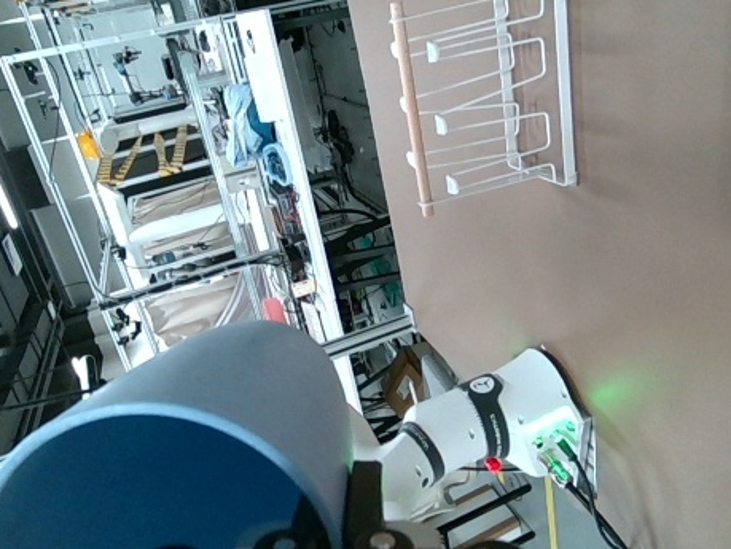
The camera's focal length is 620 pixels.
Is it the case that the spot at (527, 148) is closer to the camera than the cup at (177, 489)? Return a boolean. False
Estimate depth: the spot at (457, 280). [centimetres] The spot at (457, 280) sits about 122.6 cm away.
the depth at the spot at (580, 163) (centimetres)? 73.0 cm, roughly.
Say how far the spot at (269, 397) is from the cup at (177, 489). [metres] It comes to 0.068 m.
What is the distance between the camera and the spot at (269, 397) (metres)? About 0.146 m.
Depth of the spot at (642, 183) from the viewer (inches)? I'd say 25.1 in.
